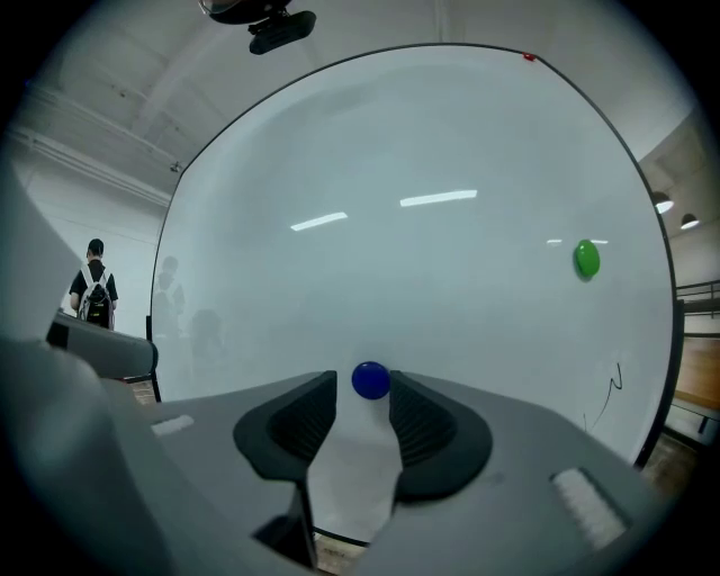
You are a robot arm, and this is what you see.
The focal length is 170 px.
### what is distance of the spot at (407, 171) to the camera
13.1 centimeters.

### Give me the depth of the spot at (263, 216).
17.6 centimeters.

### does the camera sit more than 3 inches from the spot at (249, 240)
Yes.

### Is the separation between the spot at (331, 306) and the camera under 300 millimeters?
Yes.

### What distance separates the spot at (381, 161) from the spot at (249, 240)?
17.1 centimeters.

